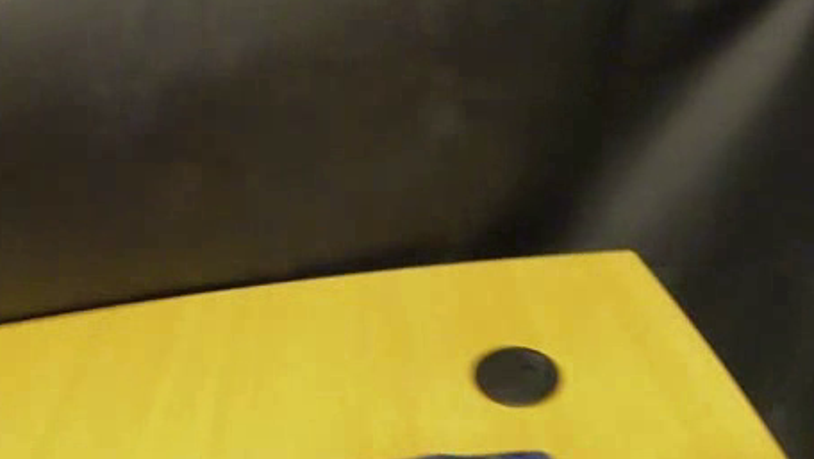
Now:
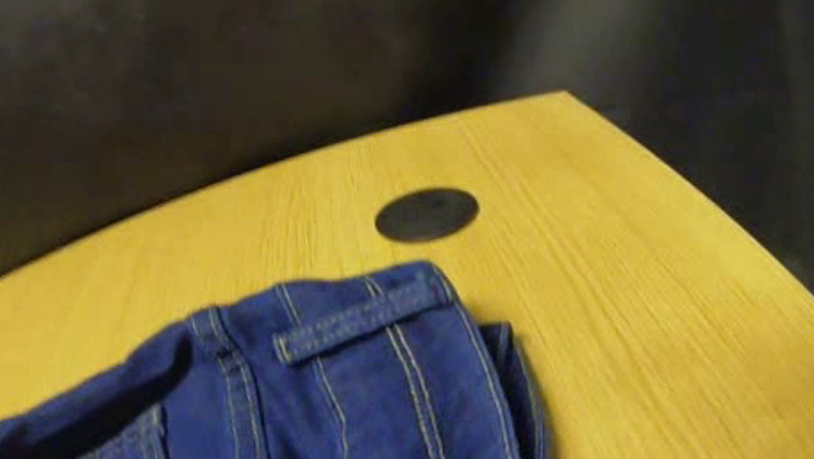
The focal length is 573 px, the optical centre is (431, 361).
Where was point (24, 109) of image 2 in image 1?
[134, 164]
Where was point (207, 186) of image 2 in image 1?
[294, 277]
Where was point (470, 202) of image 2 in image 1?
[554, 370]
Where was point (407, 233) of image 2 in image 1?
[502, 394]
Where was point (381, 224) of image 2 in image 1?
[477, 377]
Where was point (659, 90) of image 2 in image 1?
[709, 252]
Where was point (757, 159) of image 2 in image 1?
[774, 318]
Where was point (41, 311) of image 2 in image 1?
[120, 373]
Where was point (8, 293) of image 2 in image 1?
[74, 338]
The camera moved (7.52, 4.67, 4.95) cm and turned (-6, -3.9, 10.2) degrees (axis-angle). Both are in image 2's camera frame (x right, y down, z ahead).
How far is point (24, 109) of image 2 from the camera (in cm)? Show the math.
Match in image 1: (134, 164)
Lens distortion: too large to triangulate
Estimated depth ~ 29.5 cm
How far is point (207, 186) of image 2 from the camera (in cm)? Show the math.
Match in image 1: (294, 277)
Lens distortion: too large to triangulate
Estimated depth ~ 40.2 cm
